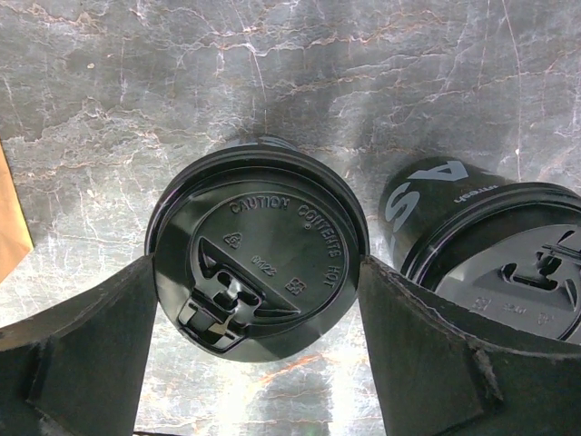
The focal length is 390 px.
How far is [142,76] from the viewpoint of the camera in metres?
0.207

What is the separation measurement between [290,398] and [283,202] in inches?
9.86

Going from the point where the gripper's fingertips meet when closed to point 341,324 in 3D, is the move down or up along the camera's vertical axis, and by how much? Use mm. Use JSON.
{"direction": "down", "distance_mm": 63}

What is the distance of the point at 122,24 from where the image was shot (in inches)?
7.67

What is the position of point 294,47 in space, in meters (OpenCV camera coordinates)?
(0.002, -0.090, 0.209)

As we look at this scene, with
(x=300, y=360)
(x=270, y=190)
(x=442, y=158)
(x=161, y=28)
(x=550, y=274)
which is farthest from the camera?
(x=300, y=360)

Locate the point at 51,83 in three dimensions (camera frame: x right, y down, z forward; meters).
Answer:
(-0.130, -0.073, 0.203)

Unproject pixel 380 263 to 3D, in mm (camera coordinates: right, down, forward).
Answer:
(29, 15, 132)

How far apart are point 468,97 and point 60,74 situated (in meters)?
0.227

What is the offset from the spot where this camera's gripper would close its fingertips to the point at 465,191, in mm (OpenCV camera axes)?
(87, -29, 25)

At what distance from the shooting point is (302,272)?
148 millimetres

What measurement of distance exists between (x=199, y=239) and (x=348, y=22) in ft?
0.467

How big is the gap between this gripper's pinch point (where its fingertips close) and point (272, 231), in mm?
16

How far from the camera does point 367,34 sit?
0.687 ft

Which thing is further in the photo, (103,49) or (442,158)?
(442,158)

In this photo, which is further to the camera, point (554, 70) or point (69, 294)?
point (69, 294)

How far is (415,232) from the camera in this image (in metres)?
0.179

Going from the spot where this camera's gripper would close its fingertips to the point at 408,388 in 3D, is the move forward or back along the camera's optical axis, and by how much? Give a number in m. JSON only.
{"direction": "back", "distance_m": 0.051}

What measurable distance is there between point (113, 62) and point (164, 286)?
132 millimetres

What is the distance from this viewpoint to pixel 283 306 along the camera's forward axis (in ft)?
0.503

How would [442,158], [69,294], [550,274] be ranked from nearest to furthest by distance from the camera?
[550,274] → [442,158] → [69,294]

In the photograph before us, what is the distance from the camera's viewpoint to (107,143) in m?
0.221

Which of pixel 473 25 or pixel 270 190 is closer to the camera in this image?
pixel 270 190

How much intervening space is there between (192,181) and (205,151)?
97mm

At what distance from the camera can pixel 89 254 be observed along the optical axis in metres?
0.252

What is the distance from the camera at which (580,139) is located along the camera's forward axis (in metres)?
0.248

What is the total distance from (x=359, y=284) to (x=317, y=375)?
0.204 metres
